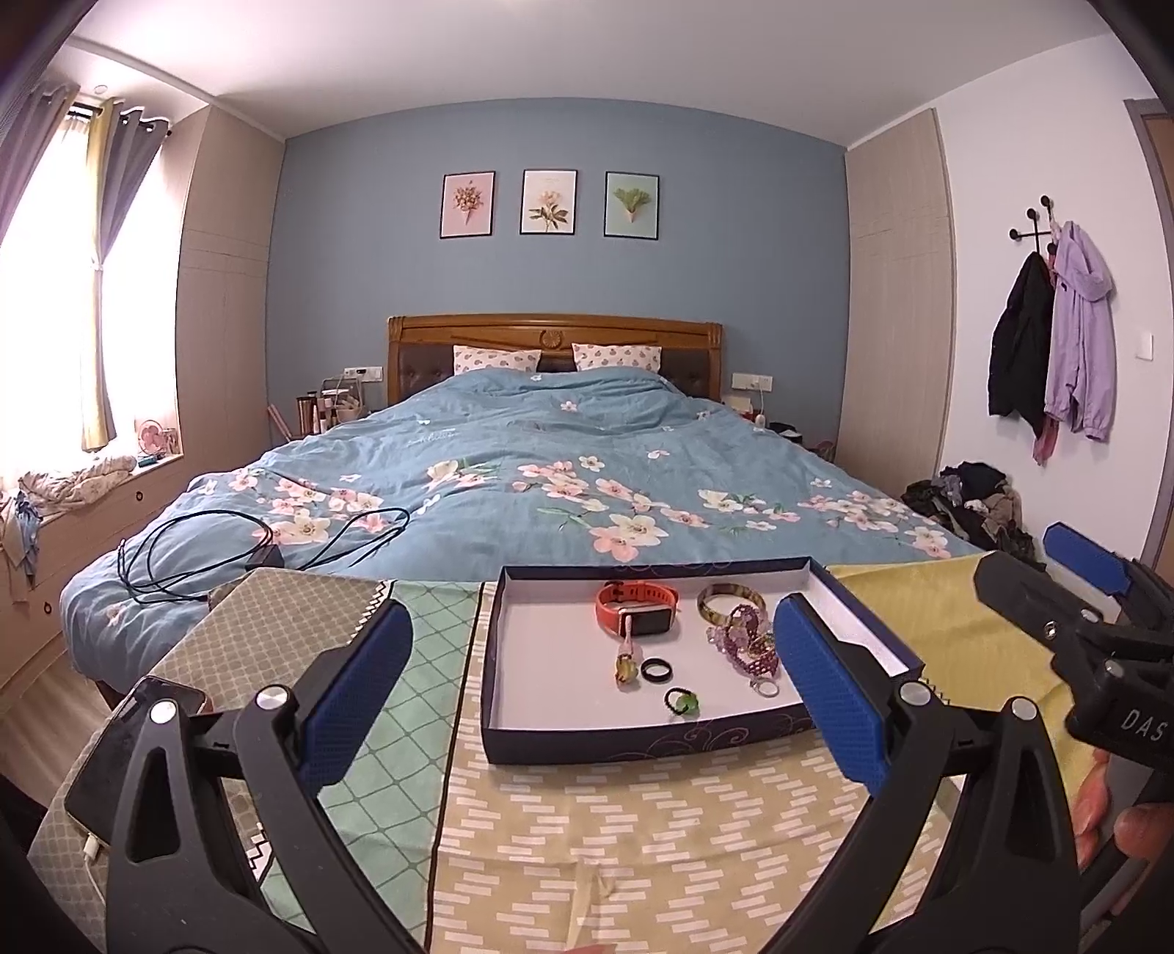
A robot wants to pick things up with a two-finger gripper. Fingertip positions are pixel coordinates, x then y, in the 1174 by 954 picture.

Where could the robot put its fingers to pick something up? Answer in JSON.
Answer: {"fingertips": [[671, 727], [686, 687]]}

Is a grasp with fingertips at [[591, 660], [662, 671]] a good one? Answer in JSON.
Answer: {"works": true}

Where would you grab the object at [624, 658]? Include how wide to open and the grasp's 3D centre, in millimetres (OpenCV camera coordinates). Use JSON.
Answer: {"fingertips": [[601, 649], [647, 654]], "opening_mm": 34, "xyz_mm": [24, 130, 309]}

